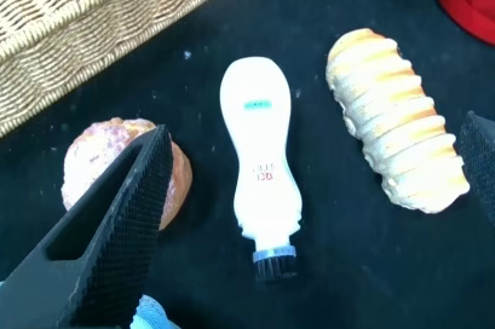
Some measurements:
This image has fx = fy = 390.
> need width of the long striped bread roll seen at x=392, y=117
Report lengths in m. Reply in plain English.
A gripper closing on the long striped bread roll seen at x=392, y=117 needs an opening of about 0.058 metres.
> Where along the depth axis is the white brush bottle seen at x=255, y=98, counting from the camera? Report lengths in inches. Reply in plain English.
The range from the camera to the white brush bottle seen at x=255, y=98 is 10.3 inches.
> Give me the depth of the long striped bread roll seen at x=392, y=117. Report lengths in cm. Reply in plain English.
The long striped bread roll seen at x=392, y=117 lies at roughly 26.8 centimetres from the camera.
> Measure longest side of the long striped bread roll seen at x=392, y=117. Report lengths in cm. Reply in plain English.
Based on the photo, the length of the long striped bread roll seen at x=392, y=117 is estimated at 14.4 centimetres.
